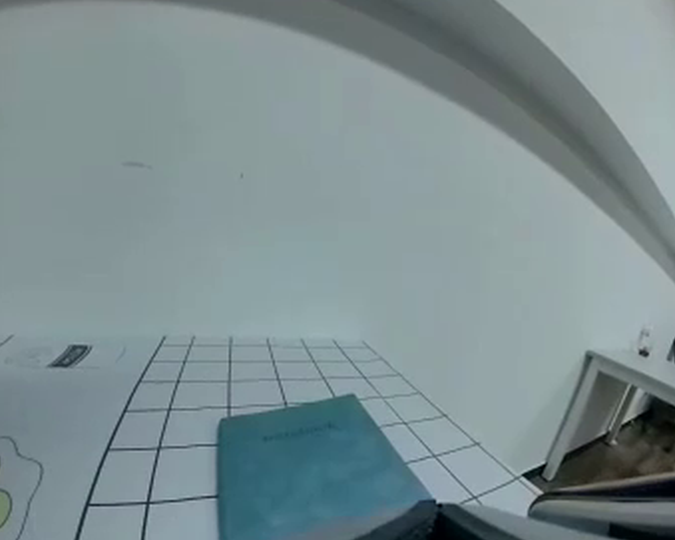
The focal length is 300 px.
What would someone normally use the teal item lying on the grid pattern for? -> It is normally used for writing down notes.
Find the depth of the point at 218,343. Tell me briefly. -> 53.4 cm, roughly.
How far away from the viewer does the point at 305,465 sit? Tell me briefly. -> I'd estimate 21.9 cm.
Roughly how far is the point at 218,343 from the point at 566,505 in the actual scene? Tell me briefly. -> 55.4 cm
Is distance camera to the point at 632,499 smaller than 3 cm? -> no
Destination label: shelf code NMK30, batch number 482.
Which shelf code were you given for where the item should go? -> The shelf code is NMK30.
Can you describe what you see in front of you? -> I see a teal notebook lying on a white surface with a black grid pattern, against a plain pale wall, with a white table off to the right.
